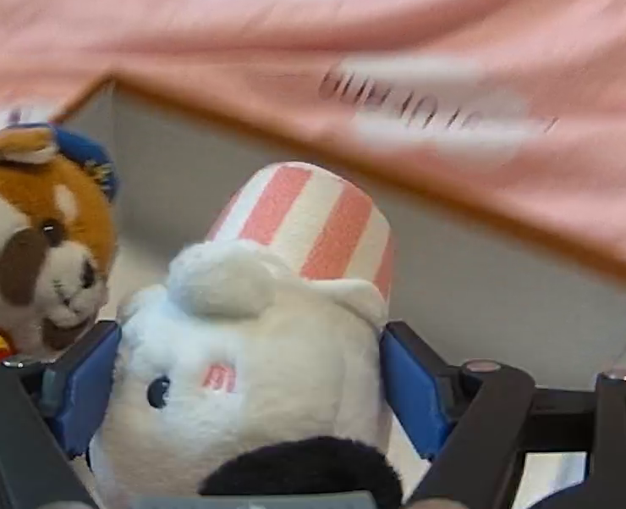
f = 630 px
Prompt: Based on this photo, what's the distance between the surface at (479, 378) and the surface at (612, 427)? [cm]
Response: My estimate is 2.6 centimetres.

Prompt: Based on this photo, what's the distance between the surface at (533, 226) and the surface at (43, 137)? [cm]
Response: My estimate is 19.3 centimetres.

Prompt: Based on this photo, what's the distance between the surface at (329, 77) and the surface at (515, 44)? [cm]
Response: My estimate is 14.3 centimetres.

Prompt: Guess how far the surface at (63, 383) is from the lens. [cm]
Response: Somewhere near 9.5 centimetres.

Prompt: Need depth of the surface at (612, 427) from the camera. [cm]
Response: 7.6 centimetres from the camera.

